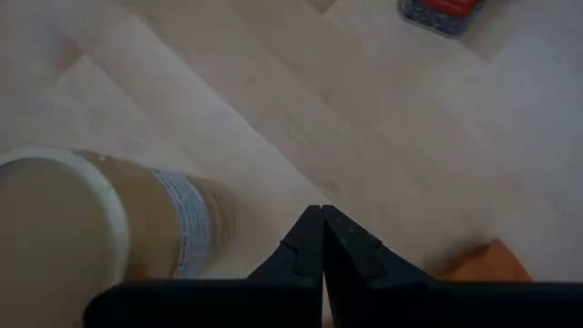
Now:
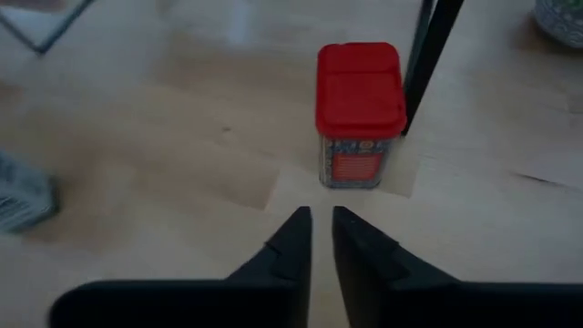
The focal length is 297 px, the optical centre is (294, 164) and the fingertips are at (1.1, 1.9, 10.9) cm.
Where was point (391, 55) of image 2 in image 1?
out of view
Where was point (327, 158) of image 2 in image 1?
out of view
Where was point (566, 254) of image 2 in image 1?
out of view
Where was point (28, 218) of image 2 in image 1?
out of view
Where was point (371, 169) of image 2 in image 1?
[465, 2]
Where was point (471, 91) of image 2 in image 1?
out of view
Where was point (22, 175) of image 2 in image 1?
out of view
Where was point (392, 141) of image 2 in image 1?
out of view
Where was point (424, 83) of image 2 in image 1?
out of view
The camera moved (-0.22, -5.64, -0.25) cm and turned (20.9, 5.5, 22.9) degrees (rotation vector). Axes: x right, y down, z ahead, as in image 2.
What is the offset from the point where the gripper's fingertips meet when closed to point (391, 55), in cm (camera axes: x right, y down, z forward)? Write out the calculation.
Same point in image 1: out of view, so can't triangulate
Estimated depth ~ 17.1 cm
Right of the camera = (x - centre x) * depth / focal length = (391 - 294) * 17.1 / 297 = 5.6 cm
Down from the camera = (y - centre y) * depth / focal length = (55 - 164) * 17.1 / 297 = -6.3 cm
From the fingertips = (right, down, depth) - fingertips = (5.6, -6.3, 17.1) - (1.1, 1.9, 10.9) = (4.5, -8.2, 6.2) cm
Between the fingers? no
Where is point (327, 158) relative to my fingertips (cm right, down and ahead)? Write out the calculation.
Same point in image 1: out of view, so can't triangulate
Estimated depth ~ 18.3 cm
Right of the camera = (x - centre x) * depth / focal length = (327 - 294) * 18.3 / 297 = 2.0 cm
Down from the camera = (y - centre y) * depth / focal length = (158 - 164) * 18.3 / 297 = -0.4 cm
From the fingertips = (right, down, depth) - fingertips = (2.0, -0.4, 18.3) - (1.1, 1.9, 10.9) = (0.9, -2.3, 7.4) cm
Between the fingers? no
